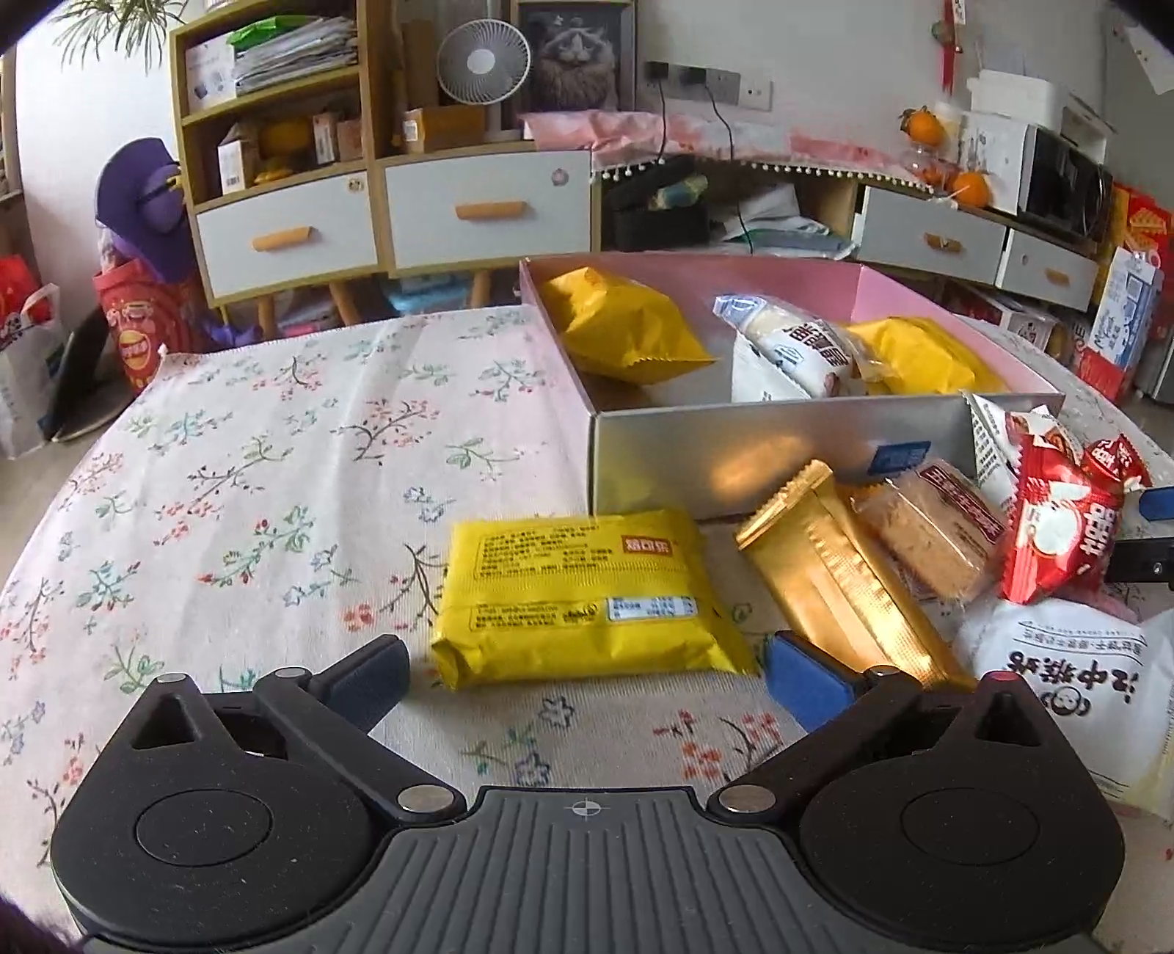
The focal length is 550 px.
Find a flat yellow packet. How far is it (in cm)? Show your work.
Location: (580, 595)
Edge pixels: (439, 605), (715, 591)
Apparent size = √((715 - 439)² + (605 - 591)²) = 276 px
Real size ≈ 7.7 cm
Distance from the camera = focal length × real size / apparent size = 550 × 7.7 / 276 = 15.3 cm
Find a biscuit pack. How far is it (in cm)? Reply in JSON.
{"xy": [925, 529], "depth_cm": 13.9}
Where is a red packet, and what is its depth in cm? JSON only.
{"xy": [1057, 536], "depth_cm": 10.7}
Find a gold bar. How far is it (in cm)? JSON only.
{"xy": [837, 580], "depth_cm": 14.6}
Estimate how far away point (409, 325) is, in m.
0.342
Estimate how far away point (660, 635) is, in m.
0.135
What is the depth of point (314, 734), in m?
0.071
